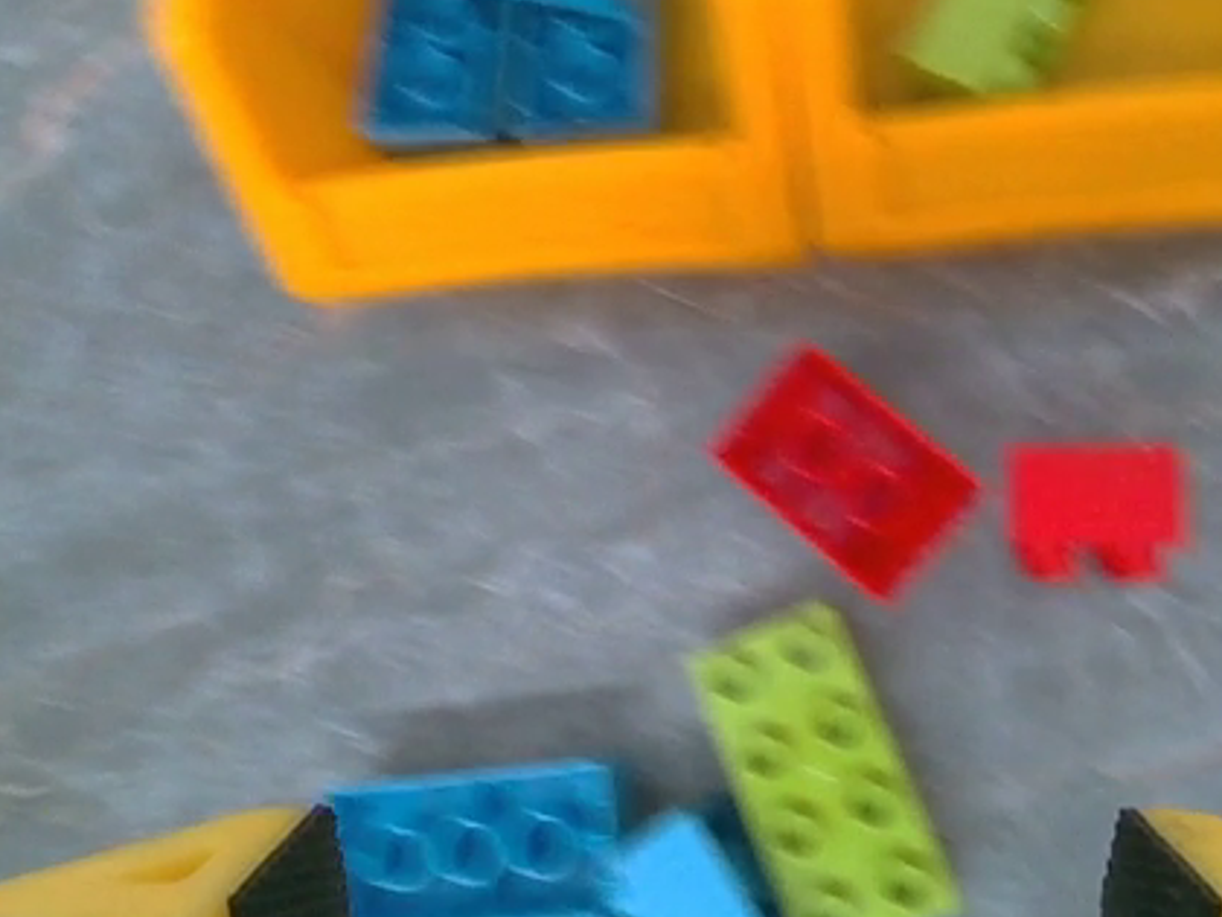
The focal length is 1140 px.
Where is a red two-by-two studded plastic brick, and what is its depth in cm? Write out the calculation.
Pixel: (827, 455)
Endpoints: (761, 397), (932, 545)
Size in pixels = sqrt((932 - 761)^2 + (545 - 397)^2) = 226 px
True size ≈ 4.7 cm
Distance from the camera = focal length * true size / size in pixels = 1140 * 4.7 / 226 = 23.7 cm
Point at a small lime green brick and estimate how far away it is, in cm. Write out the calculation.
Pixel: (853, 851)
Endpoints: (744, 814), (898, 753)
Size in pixels = sqrt((898 - 744)^2 + (814 - 753)^2) = 166 px
True size ≈ 3.3 cm
Distance from the camera = focal length * true size / size in pixels = 1140 * 3.3 / 166 = 22.7 cm
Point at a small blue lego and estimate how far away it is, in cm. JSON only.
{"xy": [464, 851], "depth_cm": 23.7}
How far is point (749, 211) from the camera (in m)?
0.23
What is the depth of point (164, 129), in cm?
31.2
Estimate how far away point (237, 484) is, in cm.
28.8
